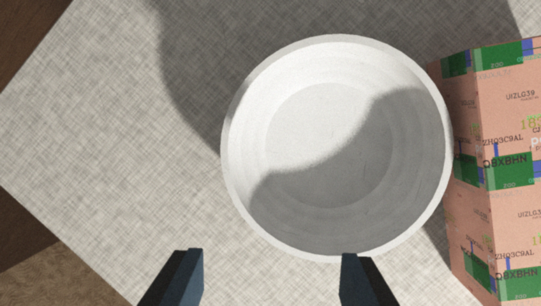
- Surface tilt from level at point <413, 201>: 72 degrees
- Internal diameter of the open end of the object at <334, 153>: 11.2 centimetres
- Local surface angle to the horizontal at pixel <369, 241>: 81 degrees
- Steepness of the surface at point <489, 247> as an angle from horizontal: 89 degrees
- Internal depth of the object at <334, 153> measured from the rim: 3.2 centimetres
